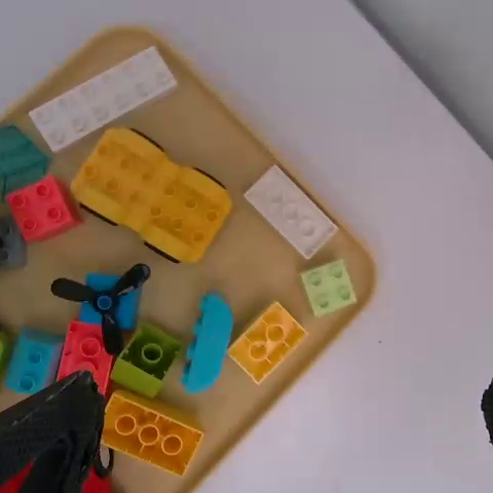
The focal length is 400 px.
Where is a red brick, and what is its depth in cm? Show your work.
Pixel: (43, 206)
Opposite edges: (17, 222), (68, 197)
Size in the image = sqrt((68 - 17)**2 + (222 - 197)**2) = 57 px
True size ~ 3.4 cm
Distance = focal length * true size / size in the image = 400 * 3.4 / 57 = 23.9 cm
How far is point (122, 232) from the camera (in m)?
0.281
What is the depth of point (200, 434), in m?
0.261
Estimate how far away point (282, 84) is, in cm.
30.4
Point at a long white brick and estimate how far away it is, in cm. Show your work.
Pixel: (103, 99)
Opposite edges: (41, 133), (166, 65)
Size in the image = sqrt((166 - 41)**2 + (133 - 65)**2) = 142 px
True size ~ 9.7 cm
Distance = focal length * true size / size in the image = 400 * 9.7 / 142 = 27.3 cm
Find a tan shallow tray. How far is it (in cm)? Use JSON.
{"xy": [250, 252], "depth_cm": 29.2}
